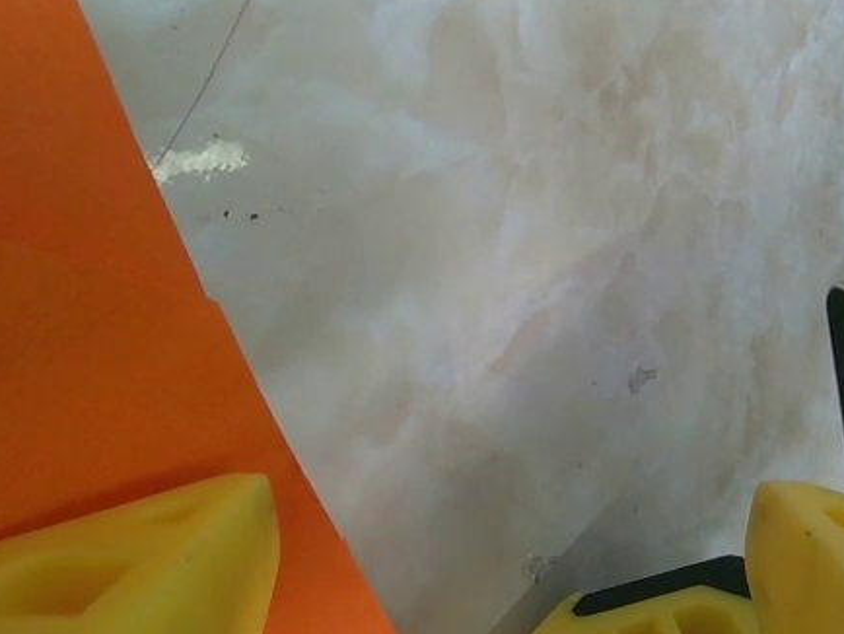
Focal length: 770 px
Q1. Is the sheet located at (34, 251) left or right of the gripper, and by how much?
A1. 51 millimetres left

